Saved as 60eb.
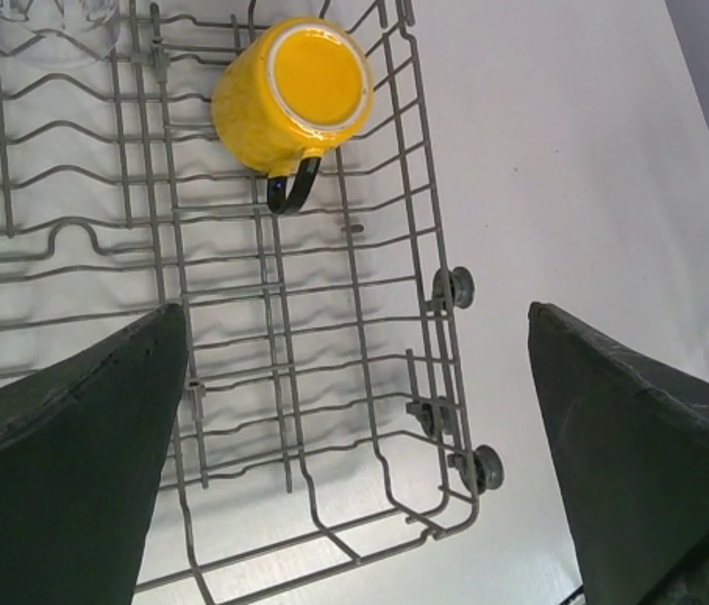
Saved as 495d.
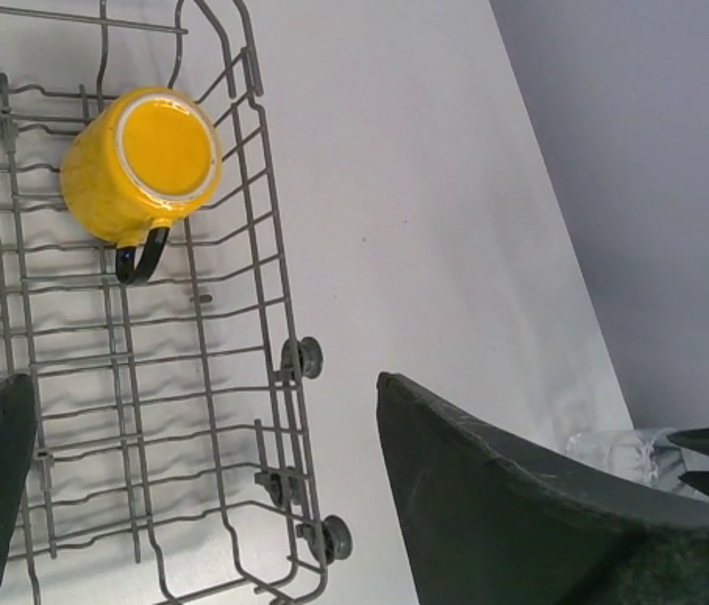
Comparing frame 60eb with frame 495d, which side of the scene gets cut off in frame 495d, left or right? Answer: Left
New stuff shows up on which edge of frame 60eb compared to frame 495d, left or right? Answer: Left
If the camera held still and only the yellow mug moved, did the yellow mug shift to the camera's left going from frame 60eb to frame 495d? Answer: Yes
